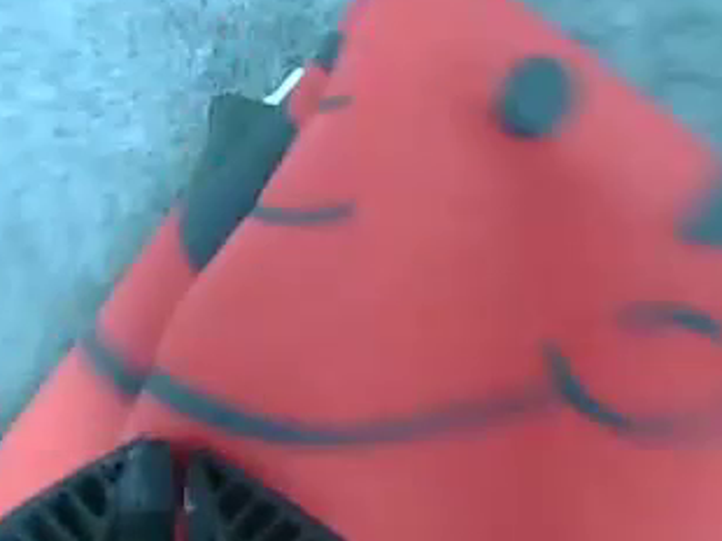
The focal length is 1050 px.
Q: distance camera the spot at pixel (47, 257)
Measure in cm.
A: 17.3 centimetres
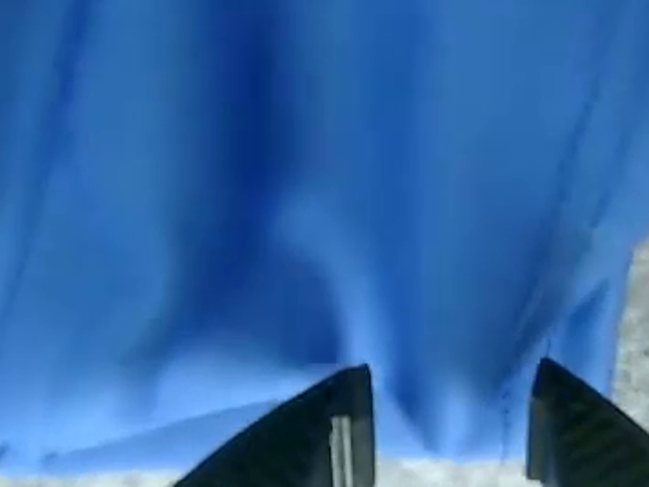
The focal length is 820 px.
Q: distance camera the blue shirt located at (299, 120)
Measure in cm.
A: 12.1 centimetres
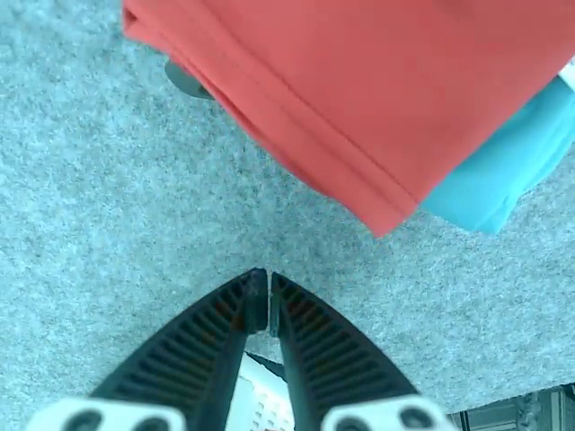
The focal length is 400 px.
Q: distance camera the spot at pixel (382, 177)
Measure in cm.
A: 12.8 centimetres
